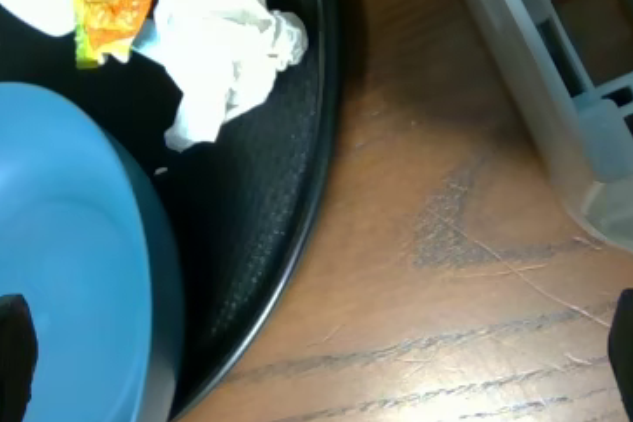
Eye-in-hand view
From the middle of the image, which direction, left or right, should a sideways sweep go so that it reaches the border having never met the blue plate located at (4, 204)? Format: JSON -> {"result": "right"}
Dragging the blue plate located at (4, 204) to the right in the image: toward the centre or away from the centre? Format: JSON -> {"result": "toward the centre"}
